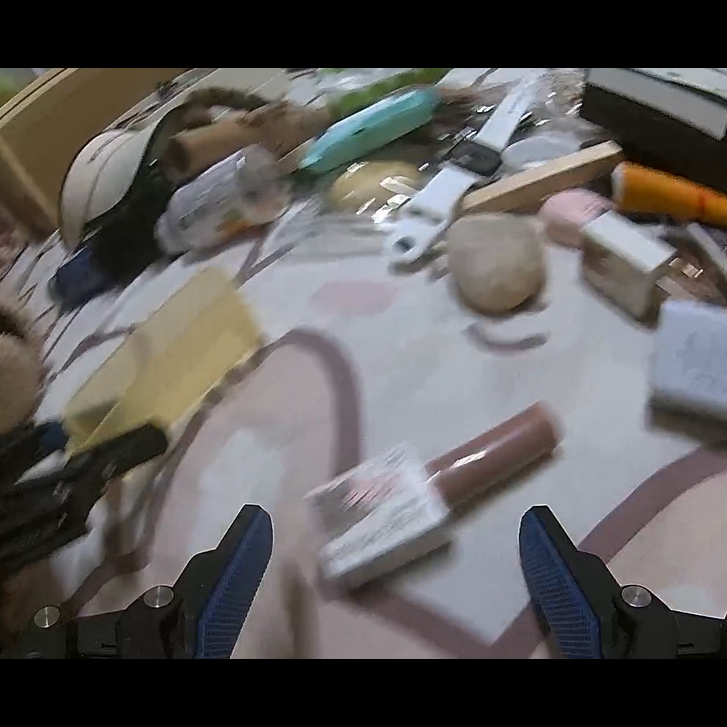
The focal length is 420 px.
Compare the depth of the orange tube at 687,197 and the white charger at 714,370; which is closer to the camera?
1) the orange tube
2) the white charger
2

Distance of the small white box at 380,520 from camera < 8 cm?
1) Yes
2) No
2

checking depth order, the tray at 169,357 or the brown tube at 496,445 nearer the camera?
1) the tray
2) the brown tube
2

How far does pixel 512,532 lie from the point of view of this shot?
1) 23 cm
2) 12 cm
2

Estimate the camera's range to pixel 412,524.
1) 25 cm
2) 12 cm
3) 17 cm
2

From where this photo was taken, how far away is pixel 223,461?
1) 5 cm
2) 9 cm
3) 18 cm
3

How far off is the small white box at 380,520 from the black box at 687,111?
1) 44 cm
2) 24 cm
2

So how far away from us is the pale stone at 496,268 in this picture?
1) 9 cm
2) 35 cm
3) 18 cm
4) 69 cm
3

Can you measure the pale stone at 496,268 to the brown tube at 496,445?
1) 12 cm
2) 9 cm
2

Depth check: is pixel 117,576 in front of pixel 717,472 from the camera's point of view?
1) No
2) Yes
1

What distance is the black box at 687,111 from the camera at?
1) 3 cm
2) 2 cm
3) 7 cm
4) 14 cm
4

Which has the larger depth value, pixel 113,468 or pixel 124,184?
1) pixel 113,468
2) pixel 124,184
2

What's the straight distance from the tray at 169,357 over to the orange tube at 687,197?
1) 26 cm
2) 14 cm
1

